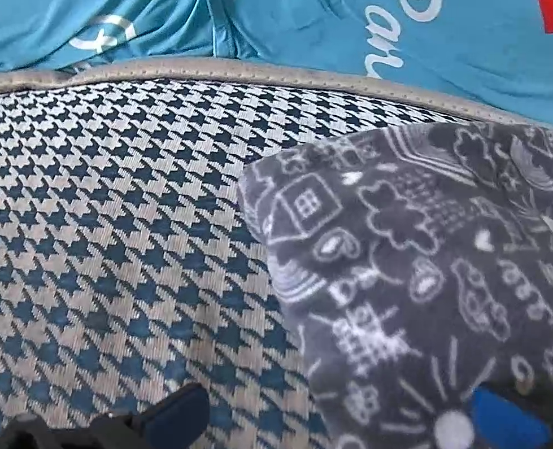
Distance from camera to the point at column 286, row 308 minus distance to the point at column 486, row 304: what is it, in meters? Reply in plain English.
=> About 0.027 meters.
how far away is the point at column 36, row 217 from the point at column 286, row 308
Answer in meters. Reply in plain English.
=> Straight line: 0.186 meters.
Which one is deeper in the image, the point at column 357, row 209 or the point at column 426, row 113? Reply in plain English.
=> Looks like the point at column 426, row 113.
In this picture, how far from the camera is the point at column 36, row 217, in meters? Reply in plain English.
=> 0.247 meters or so.
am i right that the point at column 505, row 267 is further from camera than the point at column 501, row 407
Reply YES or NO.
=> YES
